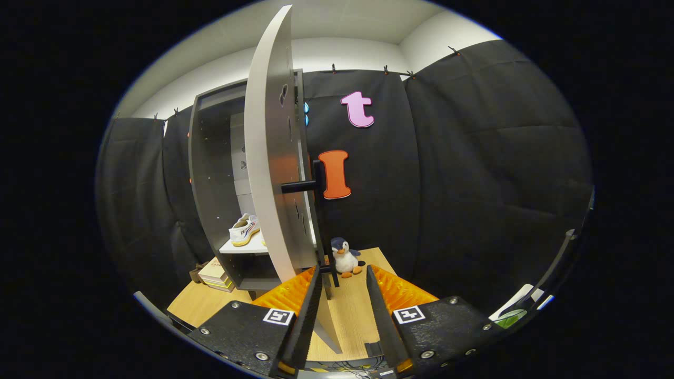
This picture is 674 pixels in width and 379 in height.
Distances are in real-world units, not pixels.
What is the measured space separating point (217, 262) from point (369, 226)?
0.871m

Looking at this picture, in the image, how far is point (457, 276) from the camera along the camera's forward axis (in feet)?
2.401

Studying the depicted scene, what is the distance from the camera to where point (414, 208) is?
3.117 feet

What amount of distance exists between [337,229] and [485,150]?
0.905 metres

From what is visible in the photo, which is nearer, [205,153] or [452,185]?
[205,153]

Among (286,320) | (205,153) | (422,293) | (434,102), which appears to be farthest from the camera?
(434,102)

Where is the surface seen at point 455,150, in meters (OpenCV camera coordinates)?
(0.569, -0.267, 0.704)

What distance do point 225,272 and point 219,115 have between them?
791 mm

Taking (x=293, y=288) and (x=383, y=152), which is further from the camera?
(x=383, y=152)

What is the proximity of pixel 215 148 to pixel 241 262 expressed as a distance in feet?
1.749

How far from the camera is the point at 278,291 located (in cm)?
9.9

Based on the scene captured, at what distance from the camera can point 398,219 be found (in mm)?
958

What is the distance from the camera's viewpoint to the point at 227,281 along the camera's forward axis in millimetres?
569

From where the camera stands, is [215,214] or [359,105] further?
[359,105]

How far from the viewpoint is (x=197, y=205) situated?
1.263 feet

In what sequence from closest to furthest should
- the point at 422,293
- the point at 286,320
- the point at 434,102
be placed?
the point at 286,320, the point at 422,293, the point at 434,102

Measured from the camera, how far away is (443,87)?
24.54 inches

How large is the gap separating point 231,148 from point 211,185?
0.270 m

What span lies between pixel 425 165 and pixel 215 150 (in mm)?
1023

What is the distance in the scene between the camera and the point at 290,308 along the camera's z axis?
8.1cm

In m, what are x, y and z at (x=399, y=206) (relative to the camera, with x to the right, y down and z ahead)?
(0.329, 0.066, 0.943)

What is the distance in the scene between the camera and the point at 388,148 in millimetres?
880

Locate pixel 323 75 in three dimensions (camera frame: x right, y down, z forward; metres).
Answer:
(-0.107, -0.807, 0.760)
